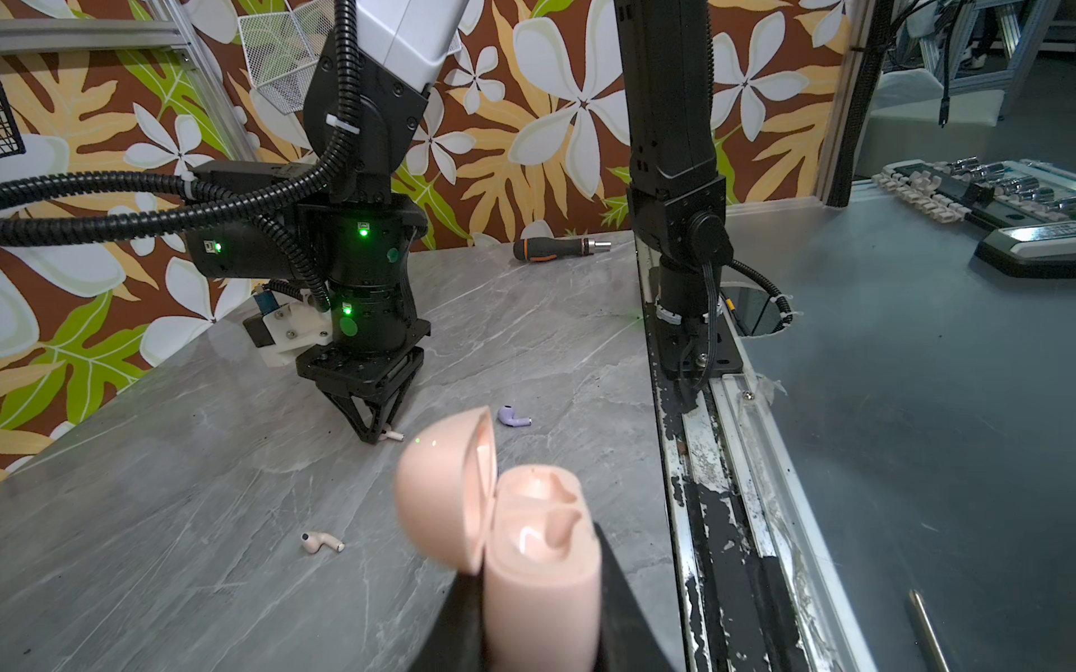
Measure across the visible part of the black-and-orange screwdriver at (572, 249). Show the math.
Physical span ~ 15.2 cm
Edge pixels: (513, 249), (609, 249)
Apparent span = 609 - 513 = 96 px
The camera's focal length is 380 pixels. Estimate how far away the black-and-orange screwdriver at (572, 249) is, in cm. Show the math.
Depth = focal length * physical span / apparent span = 380 * 15.2 / 96 = 60.2 cm
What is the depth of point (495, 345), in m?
0.46
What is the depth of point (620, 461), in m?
0.31
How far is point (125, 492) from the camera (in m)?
0.37
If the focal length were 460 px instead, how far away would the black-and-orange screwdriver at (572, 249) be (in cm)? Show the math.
Depth = focal length * physical span / apparent span = 460 * 15.2 / 96 = 72.8 cm
